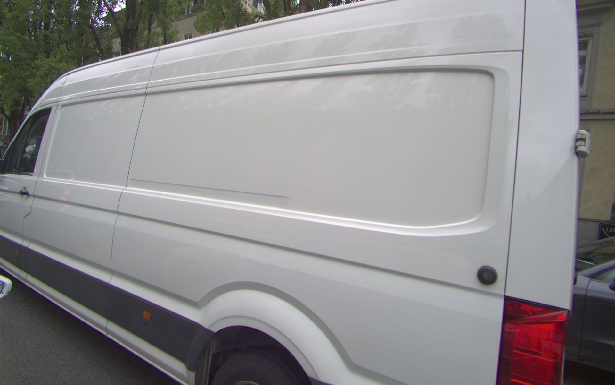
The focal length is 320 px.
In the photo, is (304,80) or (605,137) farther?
(304,80)

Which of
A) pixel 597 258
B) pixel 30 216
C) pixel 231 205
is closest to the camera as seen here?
pixel 597 258

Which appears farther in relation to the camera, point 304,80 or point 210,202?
point 210,202

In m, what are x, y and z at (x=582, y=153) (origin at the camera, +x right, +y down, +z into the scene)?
(0.96, -0.16, 1.11)

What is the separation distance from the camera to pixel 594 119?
1087mm

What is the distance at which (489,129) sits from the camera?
1003 mm

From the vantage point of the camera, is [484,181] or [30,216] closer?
[484,181]

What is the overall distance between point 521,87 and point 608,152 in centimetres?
36

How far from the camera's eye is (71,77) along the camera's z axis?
3176 millimetres

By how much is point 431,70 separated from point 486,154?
0.33 metres

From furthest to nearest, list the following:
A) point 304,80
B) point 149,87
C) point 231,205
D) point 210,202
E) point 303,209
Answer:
point 149,87 > point 231,205 > point 210,202 > point 303,209 > point 304,80

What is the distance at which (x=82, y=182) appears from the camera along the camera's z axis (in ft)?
8.80

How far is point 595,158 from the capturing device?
3.50ft

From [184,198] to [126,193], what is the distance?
645 mm

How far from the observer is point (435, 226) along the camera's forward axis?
1274 mm

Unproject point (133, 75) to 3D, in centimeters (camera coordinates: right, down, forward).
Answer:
(-142, -98, 256)

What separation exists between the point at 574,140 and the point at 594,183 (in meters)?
0.17

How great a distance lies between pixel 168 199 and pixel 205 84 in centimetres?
76

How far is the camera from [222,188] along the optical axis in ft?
5.70

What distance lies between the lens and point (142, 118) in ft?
7.74

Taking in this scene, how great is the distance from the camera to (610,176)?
1075 millimetres

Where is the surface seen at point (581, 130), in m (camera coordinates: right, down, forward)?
(0.89, -0.22, 1.03)

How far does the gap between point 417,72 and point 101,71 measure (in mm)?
2959
